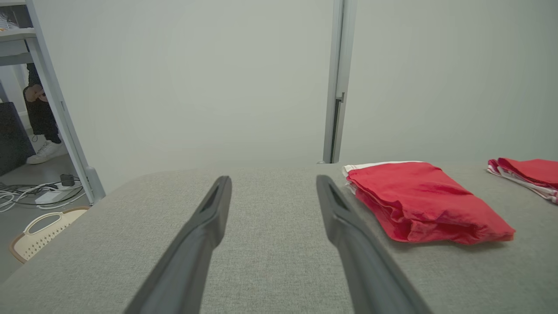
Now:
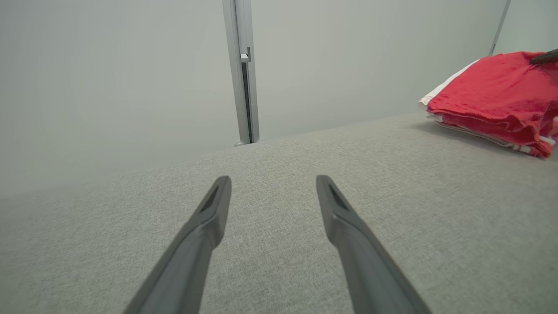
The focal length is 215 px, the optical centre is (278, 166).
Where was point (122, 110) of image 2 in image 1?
[249, 127]
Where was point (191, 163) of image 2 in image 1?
[298, 169]
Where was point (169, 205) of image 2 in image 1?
[290, 187]
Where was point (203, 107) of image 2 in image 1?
[301, 133]
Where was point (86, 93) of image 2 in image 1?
[231, 114]
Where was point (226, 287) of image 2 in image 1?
[320, 223]
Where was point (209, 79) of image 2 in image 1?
[309, 113]
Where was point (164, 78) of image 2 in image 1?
[280, 110]
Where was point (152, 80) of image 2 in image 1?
[272, 110]
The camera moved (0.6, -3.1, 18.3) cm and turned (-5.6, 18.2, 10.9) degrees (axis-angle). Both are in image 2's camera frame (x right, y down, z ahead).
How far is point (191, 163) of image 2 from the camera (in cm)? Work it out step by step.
Match in image 1: (298, 169)
Lens distortion: small
With the camera's turn undone = (298, 169) rotated by (5.6, -18.2, -10.9) degrees = (227, 150)
Parallax in x = 227 − 191 = 36 px
Pixels from centre = 227 − 278 = -51 px
Depth = (focal length × move right − pixels from centre × move ahead) / parallax = (215 × 0.6 − (-51) × 18.3) / 36 = (129 − (-933.3)) / 36 = 1062.3 / 36 = 29.5 cm
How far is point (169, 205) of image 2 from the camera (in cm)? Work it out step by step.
Match in image 1: (290, 187)
Lens distortion: small
With the camera's turn undone = (290, 187) rotated by (5.6, -18.2, -10.9) degrees = (223, 170)
Parallax in x = 223 − 169 = 54 px
Pixels from centre = 223 − 278 = -55 px
Depth = (focal length × move right − pixels from centre × move ahead) / parallax = (215 × 0.6 − (-55) × 18.3) / 54 = (129 − (-1006.5)) / 54 = 1135.5 / 54 = 21.0 cm
